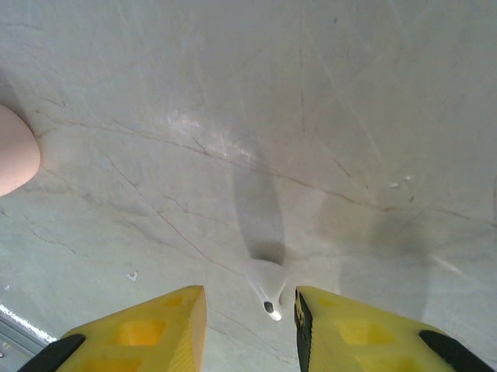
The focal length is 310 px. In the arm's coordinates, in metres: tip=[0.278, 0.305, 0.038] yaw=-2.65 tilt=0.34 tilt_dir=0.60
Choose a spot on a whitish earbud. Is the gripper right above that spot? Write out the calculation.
Whitish earbud: pixel (268, 291)
Going straight down, the gripper lands at: (272, 248)
Gap right in the picture ≈ 0.000 m
Gap up in the picture ≈ -0.017 m
Picture right, in the arm's axes = (cos(yaw), sin(yaw)) = (cos(-2.65), sin(-2.65)) = (-0.882, -0.472)
Picture up, in the arm's axes = (-sin(yaw), cos(yaw)) = (0.472, -0.882)
Move = gap right × picture right + gap up × picture up = 0.000 × (-0.882, -0.472) + (-0.017) × (0.472, -0.882) = (-0.008, 0.015) m
Target = tip + move = (0.278, 0.305) + (-0.008, 0.015) = (0.270, 0.320) m
Length of the move = √((-0.008)² + 0.015²) = 0.017 m
Lined up (within 0.02 m)? 0.017 < 0.02, so yes
